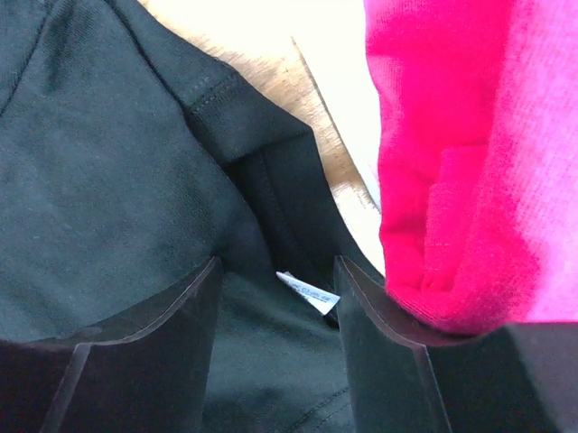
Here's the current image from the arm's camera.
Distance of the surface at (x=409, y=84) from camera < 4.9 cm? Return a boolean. false
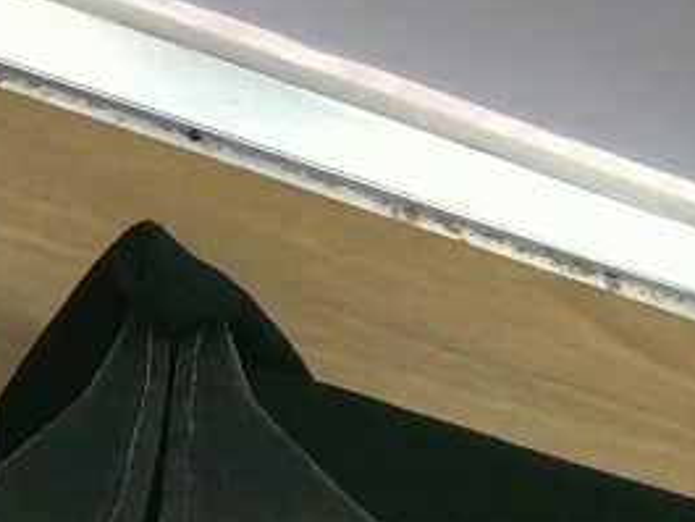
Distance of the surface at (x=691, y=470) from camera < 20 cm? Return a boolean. false
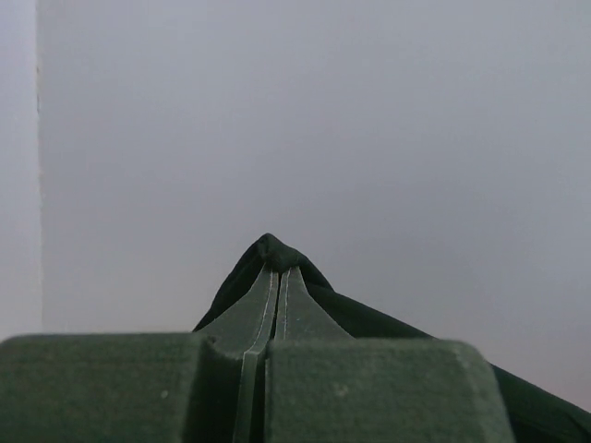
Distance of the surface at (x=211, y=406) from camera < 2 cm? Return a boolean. false
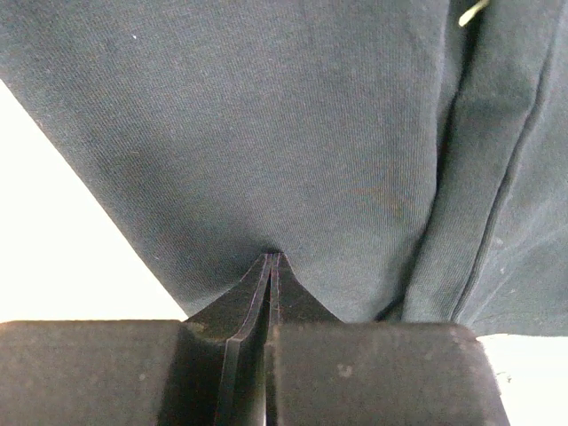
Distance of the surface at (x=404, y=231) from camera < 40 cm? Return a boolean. true
